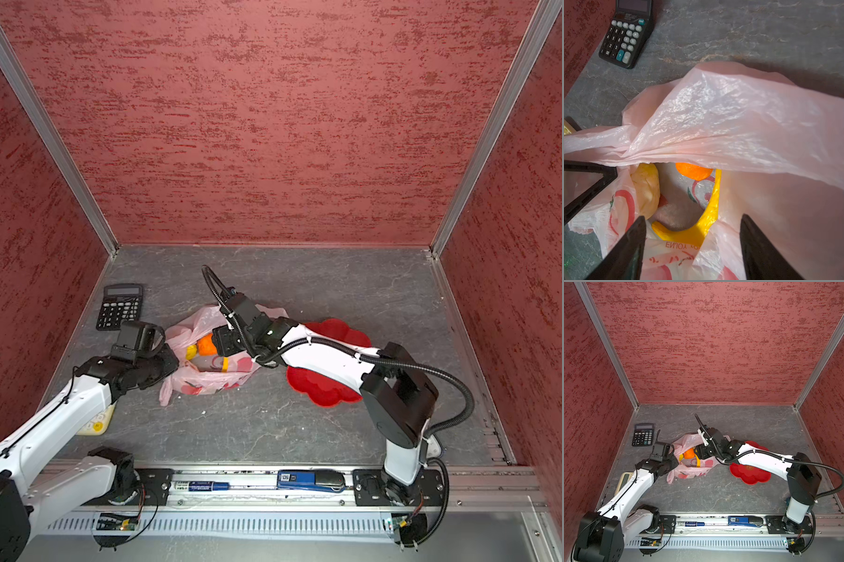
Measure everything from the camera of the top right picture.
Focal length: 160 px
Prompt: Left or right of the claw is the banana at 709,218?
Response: Right for the banana at 709,218.

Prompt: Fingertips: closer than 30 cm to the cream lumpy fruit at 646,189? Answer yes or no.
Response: Yes.

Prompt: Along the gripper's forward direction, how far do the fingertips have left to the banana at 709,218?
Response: 7 cm forward.

